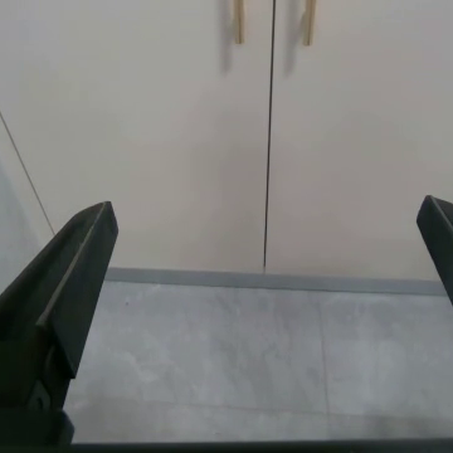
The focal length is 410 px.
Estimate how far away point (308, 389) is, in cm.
74.4
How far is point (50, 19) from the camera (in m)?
0.495
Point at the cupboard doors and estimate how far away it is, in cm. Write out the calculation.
Pixel: (152, 126)
Endpoints: (13, 135), (266, 135)
Span in pixels = 266 - 13 = 253 px
Real span: about 38.0 cm
Depth = focal length * real span / span in pixels = 410 * 38.0 / 253 = 61.6 cm
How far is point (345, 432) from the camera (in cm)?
69.4
